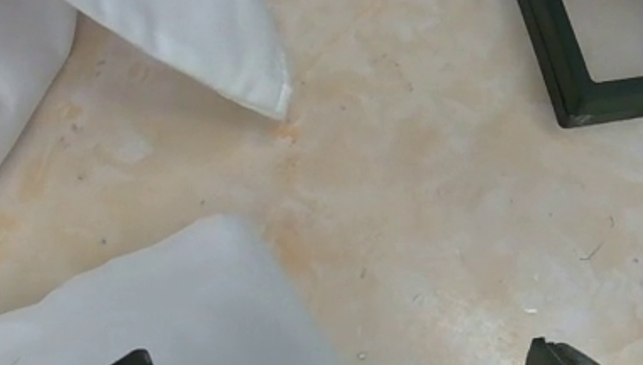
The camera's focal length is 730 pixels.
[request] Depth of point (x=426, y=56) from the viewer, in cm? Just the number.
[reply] 28.6
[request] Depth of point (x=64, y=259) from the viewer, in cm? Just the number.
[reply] 24.6
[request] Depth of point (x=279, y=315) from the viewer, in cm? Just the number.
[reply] 20.5
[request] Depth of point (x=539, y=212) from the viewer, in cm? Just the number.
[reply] 25.9
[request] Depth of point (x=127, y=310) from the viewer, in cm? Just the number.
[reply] 19.5
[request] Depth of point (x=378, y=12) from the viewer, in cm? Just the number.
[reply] 29.4
